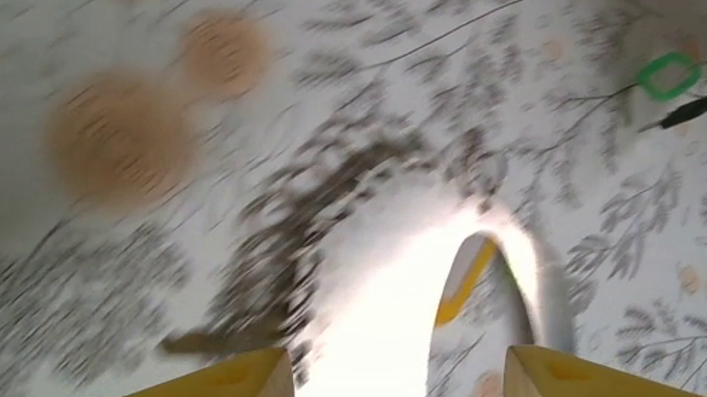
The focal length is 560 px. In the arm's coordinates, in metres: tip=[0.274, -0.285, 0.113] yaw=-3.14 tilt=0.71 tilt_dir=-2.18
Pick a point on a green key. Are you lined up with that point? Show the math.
Green key: pixel (666, 77)
Spot straight below the gripper: (265, 305)
Offset right in the image: about 0.198 m
Offset up in the image: about 0.098 m
Image right, in the arm's axes = (cos(yaw), sin(yaw)) = (cos(-3.14), sin(-3.14)) = (-1.000, -0.002)
Image up, in the arm's axes = (-sin(yaw), cos(yaw)) = (0.002, -1.000)
Move = offset right * image right + offset up * image up = 0.198 * (-1.000, -0.002) + 0.098 * (0.002, -1.000) = (-0.198, -0.098) m
Goal = tip + move = (0.274, -0.285) + (-0.198, -0.098) = (0.076, -0.383) m
Distance to move = sqrt((-0.198)^2 + (-0.098)^2) = 0.221 m
Lined up (within 0.02 m)? 0.221 >= 0.02, so no
